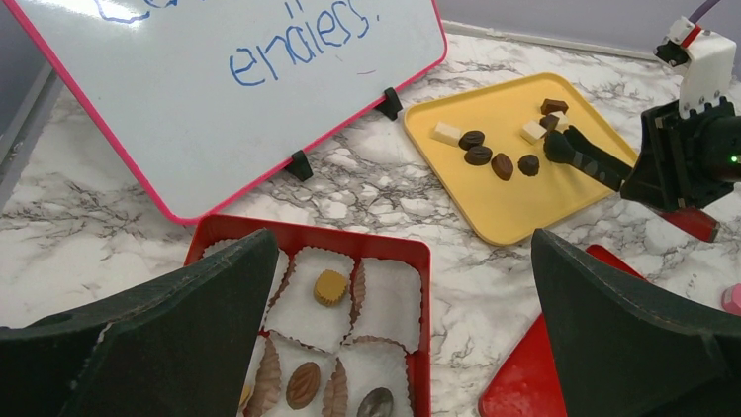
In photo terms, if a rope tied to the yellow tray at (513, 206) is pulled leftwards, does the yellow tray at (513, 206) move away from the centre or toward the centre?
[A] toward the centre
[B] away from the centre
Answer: A
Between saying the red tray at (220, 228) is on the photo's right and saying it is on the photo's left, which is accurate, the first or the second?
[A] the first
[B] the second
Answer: B
